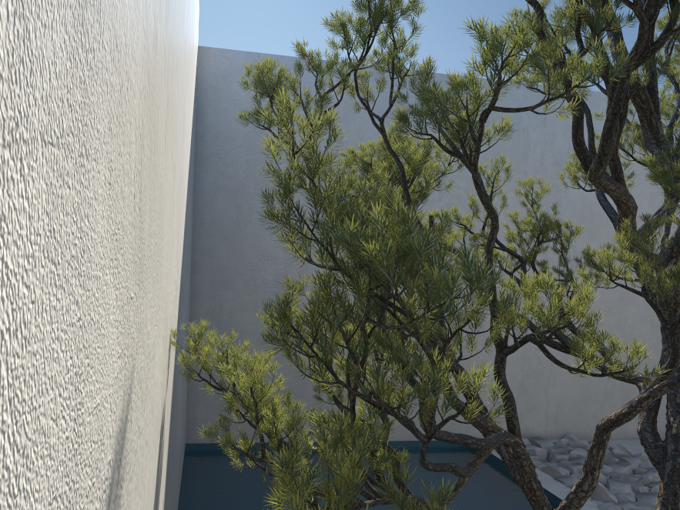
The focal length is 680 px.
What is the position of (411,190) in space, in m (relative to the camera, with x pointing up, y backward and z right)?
(0.20, -2.11, 0.22)

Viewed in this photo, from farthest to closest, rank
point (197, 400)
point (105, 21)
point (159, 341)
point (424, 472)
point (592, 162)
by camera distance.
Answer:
point (197, 400)
point (424, 472)
point (592, 162)
point (159, 341)
point (105, 21)

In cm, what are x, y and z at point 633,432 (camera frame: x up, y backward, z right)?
(-145, -542, 241)

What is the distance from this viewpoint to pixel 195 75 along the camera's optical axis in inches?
170

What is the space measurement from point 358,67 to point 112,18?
136cm

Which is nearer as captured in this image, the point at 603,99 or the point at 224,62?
the point at 224,62

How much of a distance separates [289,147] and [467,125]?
0.53 m

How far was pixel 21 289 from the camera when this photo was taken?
40cm

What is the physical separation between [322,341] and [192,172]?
355cm

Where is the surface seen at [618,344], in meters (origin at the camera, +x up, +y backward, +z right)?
(-0.19, -1.41, 0.59)

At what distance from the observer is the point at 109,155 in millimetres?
747

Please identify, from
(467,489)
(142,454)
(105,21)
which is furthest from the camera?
(467,489)

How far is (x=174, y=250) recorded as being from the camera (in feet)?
7.44

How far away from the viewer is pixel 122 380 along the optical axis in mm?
904

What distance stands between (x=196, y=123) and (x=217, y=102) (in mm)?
209

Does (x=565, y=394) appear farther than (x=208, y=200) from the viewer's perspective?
Yes

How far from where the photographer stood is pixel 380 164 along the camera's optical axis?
7.72 ft

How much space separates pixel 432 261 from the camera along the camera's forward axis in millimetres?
972

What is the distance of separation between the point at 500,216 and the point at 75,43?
16.1 ft

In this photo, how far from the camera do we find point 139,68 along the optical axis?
102 centimetres

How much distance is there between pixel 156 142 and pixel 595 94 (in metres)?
4.76

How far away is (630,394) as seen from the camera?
5421mm

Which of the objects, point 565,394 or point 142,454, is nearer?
point 142,454
